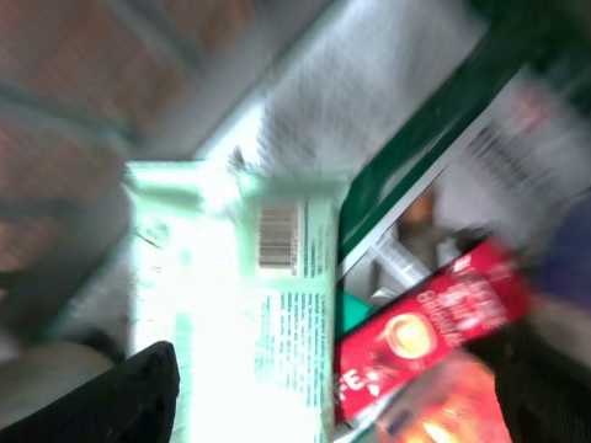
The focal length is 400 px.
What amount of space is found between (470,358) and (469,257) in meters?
0.039

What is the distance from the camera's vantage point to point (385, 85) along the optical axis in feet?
0.504

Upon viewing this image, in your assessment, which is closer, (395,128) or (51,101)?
(51,101)

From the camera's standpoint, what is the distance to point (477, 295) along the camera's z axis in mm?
151

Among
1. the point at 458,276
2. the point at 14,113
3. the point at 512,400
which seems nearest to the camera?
the point at 512,400

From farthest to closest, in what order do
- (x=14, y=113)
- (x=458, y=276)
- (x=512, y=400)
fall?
(x=458, y=276) → (x=14, y=113) → (x=512, y=400)

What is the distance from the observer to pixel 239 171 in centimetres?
16.1

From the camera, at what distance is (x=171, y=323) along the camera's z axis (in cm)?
16.7

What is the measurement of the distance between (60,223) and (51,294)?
1.25 inches

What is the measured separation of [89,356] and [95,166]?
0.249 ft

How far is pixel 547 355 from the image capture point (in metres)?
0.159

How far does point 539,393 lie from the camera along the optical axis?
0.236 ft

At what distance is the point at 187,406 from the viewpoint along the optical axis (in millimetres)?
168

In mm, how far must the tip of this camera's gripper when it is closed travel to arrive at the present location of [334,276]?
67

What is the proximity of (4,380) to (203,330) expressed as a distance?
7.9 cm

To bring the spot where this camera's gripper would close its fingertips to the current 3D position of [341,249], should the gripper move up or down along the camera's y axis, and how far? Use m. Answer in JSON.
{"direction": "up", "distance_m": 0.023}

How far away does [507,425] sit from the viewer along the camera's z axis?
8.5 centimetres

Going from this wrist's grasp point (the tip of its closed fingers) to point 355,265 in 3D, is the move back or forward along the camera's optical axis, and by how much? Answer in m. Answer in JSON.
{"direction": "forward", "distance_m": 0.064}

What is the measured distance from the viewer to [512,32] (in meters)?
0.151

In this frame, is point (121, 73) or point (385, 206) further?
point (385, 206)

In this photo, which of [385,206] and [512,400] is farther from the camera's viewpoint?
[385,206]

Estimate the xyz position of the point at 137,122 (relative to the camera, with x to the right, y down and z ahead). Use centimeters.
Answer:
(-5.7, -3.6, 15.0)

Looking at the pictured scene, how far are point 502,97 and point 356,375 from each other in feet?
0.412

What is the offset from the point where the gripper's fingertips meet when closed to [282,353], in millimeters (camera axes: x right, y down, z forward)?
(-14, 20, 68)

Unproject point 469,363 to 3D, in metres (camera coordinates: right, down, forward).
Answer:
(0.066, 0.054, 0.144)

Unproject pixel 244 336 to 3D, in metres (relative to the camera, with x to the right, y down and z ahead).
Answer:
(-0.020, 0.046, 0.164)

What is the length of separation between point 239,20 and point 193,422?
159 mm
